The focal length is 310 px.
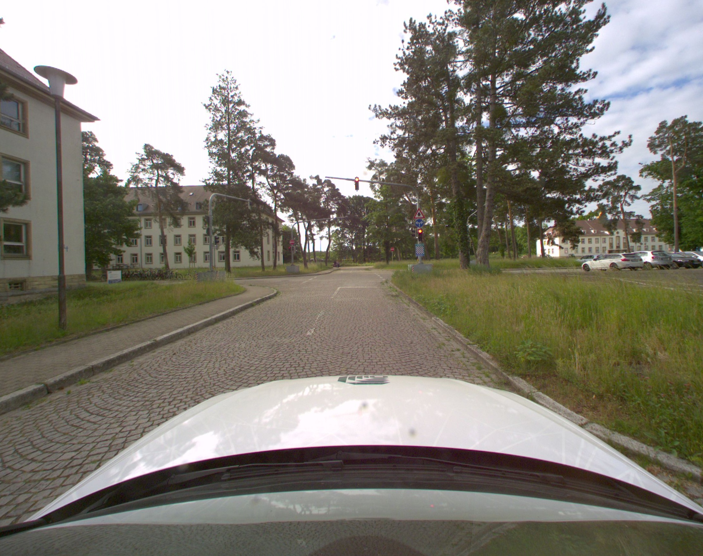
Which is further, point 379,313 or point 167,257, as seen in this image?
point 167,257

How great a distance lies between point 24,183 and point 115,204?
52.0 feet

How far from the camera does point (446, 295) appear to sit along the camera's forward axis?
30.3 feet

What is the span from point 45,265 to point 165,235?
47172 mm

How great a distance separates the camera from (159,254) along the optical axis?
204 ft

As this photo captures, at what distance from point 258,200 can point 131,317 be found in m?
31.4

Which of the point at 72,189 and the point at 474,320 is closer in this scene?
the point at 474,320

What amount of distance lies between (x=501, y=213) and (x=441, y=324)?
238ft

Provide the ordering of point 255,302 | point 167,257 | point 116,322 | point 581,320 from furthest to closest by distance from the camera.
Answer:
point 167,257 → point 255,302 → point 116,322 → point 581,320

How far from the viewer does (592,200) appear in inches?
765

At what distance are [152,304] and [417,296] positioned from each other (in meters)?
8.93

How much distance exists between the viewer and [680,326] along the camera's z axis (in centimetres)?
399

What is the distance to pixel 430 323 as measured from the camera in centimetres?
770

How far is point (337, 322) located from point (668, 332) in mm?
5871

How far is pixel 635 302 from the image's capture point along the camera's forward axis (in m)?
5.44

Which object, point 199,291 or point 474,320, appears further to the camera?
point 199,291

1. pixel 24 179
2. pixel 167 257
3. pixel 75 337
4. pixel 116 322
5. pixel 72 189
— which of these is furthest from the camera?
pixel 167 257

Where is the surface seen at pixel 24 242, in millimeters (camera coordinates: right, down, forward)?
(-18832, -2025, 18068)

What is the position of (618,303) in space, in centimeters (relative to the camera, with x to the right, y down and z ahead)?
(487, 46, 549)

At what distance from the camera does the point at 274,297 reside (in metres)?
14.7

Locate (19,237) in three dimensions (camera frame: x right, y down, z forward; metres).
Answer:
(-21.68, -2.65, 20.47)

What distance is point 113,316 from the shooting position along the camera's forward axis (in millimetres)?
8272

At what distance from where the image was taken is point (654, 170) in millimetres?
62032
